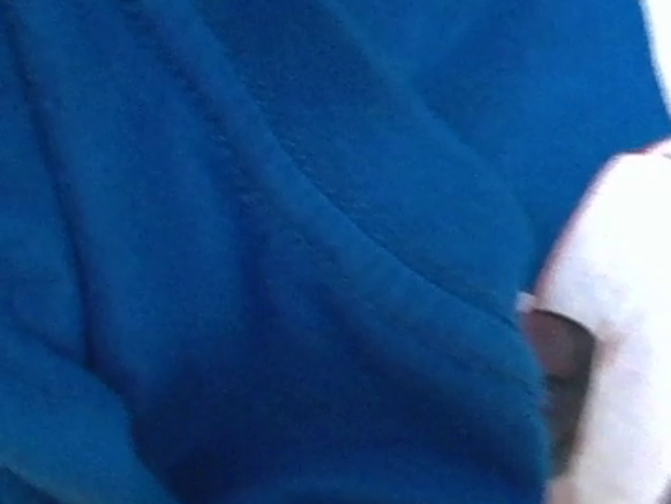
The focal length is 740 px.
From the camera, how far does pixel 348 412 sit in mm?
103

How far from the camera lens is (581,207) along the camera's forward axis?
11.4 cm

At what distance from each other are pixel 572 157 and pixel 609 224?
12mm

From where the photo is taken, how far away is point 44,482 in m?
0.083

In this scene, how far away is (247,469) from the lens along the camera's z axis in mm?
101

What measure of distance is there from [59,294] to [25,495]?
2.6 cm

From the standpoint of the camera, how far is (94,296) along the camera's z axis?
0.096 meters

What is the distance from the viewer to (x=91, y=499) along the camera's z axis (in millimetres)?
84

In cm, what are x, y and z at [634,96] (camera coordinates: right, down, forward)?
(4.4, -2.3, 11.5)

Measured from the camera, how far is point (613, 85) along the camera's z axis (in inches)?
4.50

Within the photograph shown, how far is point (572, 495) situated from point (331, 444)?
0.040 meters

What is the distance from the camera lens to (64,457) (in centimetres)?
8.4

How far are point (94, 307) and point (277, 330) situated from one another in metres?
0.025

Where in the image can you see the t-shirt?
(181,254)

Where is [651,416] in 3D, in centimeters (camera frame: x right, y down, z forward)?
(4.7, 2.5, 11.0)
